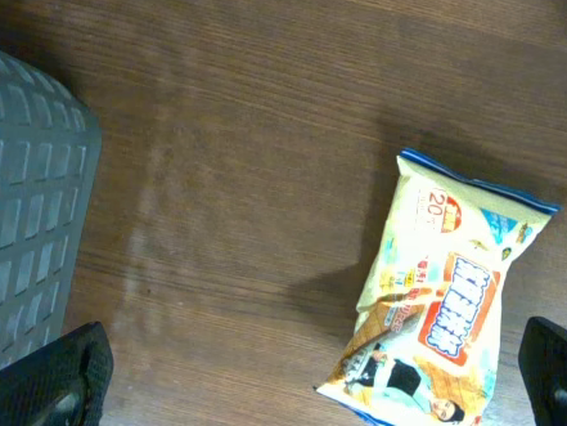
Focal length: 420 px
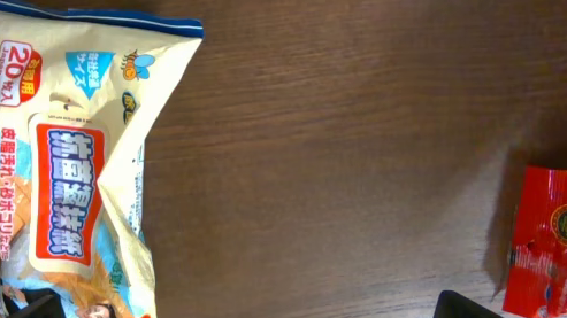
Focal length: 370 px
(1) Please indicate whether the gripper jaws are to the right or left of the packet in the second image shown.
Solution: left
